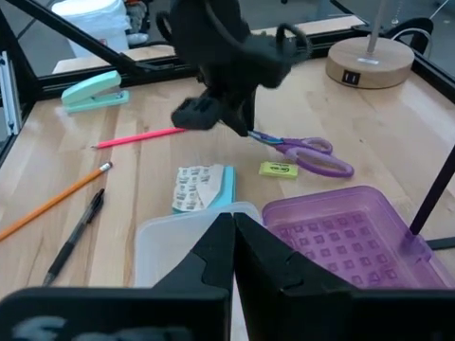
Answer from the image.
**If you flipped this picture across its vertical axis, on which side of the purple-handled scissors at (308, 151) would the orange pencil at (91, 176) be: right or left?**
right

**On a mirror-reversed display of this view, which side of the pink-red pencil at (153, 135) would the purple-handled scissors at (308, 151) show up on, right or left?**
left

**If a crop mistakenly cut the pink-red pencil at (153, 135) out of the photo, which half was removed, left or right?**
left

**To tow the orange pencil at (91, 176) toward the nearer side edge of the picture, do you pull it left?**
yes

